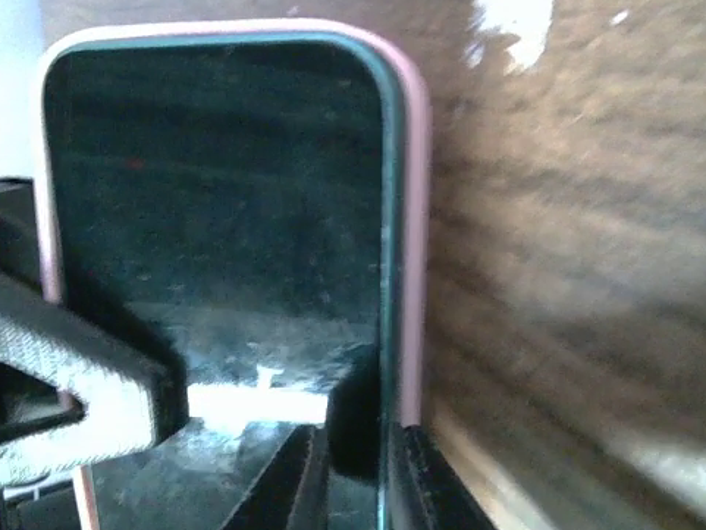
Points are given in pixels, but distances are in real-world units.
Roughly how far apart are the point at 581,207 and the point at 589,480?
3.9 cm

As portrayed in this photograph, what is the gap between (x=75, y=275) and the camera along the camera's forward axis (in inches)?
4.33

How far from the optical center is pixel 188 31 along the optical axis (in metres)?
0.091

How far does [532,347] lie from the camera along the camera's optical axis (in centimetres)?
8.8

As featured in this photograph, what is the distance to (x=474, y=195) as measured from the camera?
93 mm

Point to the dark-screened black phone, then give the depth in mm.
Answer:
(219, 179), 95 mm

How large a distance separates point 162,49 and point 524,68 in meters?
0.057

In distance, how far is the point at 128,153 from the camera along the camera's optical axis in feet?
0.324

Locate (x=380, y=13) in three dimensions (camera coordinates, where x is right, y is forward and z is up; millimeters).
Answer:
(5, 106, 47)

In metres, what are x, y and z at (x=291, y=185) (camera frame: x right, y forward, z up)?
(-0.010, 0.091, 0.013)

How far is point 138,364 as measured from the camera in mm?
107

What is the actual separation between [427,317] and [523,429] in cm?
2.6

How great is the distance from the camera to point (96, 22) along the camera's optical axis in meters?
0.298

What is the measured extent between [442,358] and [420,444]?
25mm

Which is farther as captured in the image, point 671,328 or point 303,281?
point 303,281

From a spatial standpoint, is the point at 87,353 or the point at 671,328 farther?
the point at 87,353

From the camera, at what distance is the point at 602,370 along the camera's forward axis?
0.257 ft

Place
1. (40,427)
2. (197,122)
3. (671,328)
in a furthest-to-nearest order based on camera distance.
(40,427) → (197,122) → (671,328)
